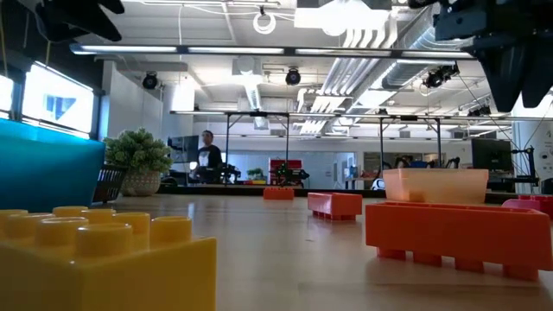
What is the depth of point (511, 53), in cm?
26.9
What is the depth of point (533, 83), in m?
0.302
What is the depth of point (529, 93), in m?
0.306
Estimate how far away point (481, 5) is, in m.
0.234
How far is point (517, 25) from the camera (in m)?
0.235
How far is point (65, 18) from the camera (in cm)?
31.3
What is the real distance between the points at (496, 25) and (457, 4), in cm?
9.9
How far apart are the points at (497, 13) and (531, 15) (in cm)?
5.3
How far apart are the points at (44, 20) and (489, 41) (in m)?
0.479
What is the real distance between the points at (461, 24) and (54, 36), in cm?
45.0
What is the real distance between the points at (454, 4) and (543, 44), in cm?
9.9
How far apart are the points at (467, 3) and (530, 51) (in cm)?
8.6
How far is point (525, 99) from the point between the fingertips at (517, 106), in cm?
1.9
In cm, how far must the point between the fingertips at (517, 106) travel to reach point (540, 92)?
2.4
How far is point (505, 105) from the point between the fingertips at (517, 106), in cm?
2.5
